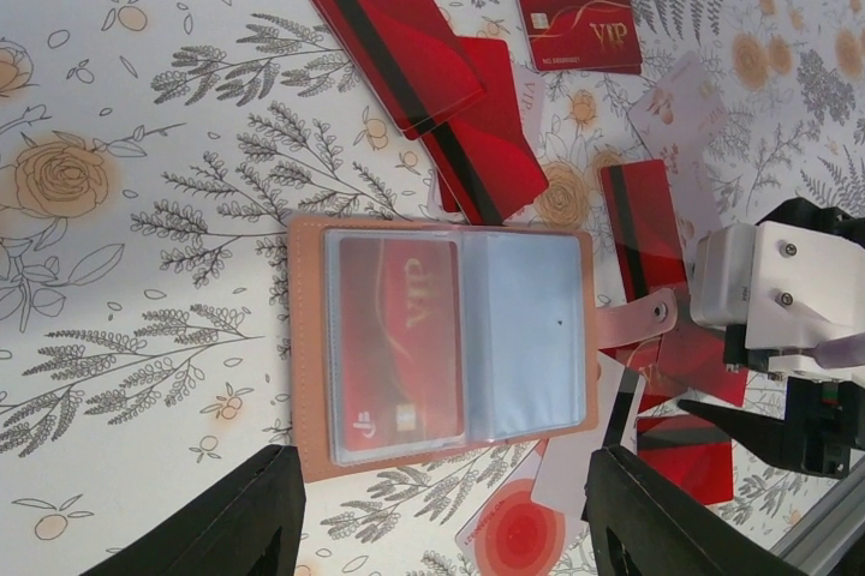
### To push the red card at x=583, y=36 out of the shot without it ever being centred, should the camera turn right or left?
left

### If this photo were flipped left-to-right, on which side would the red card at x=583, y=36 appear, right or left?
left

